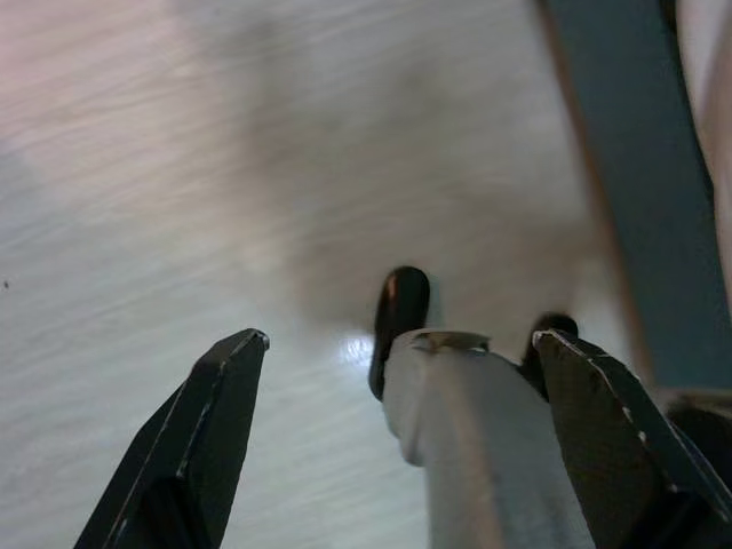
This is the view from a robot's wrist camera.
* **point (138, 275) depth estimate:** 606 millimetres
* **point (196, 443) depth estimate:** 71 millimetres
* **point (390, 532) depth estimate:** 654 millimetres
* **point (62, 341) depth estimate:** 607 millimetres
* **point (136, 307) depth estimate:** 609 millimetres
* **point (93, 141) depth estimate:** 597 millimetres
